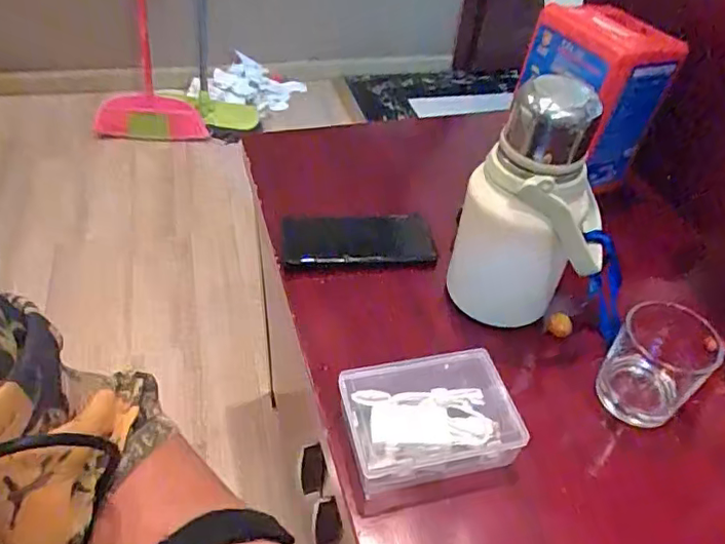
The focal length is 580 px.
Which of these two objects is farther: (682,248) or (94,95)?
(94,95)

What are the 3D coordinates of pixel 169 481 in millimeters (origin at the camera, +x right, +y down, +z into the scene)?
(-98, 107, 296)

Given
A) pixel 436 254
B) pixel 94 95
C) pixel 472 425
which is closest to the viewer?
pixel 472 425

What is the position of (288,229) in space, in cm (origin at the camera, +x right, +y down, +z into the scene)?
(-9.8, -5.6, 76.6)

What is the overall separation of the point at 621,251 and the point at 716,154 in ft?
0.54

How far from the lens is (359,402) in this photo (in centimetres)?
46.3

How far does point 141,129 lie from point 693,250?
148.6 centimetres

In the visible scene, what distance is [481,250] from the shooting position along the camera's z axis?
556mm

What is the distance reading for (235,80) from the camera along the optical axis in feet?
6.18

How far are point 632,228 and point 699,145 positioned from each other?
13.0 centimetres

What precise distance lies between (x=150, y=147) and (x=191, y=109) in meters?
0.17

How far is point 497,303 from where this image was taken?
59.6cm

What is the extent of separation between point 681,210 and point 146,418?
0.73 metres

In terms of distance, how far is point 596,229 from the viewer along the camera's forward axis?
54.9cm

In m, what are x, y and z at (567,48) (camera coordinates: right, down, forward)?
(0.240, -0.262, 0.680)

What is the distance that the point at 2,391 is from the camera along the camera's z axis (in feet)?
0.73

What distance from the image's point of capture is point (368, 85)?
7.439ft

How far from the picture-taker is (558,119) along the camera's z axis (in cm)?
45.0

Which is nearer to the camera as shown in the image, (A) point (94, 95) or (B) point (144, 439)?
(B) point (144, 439)

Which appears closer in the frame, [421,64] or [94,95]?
[94,95]

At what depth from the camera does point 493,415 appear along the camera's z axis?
47.9cm

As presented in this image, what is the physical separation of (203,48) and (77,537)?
1.57 metres

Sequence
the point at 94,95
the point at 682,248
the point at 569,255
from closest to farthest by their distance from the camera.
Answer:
1. the point at 569,255
2. the point at 682,248
3. the point at 94,95
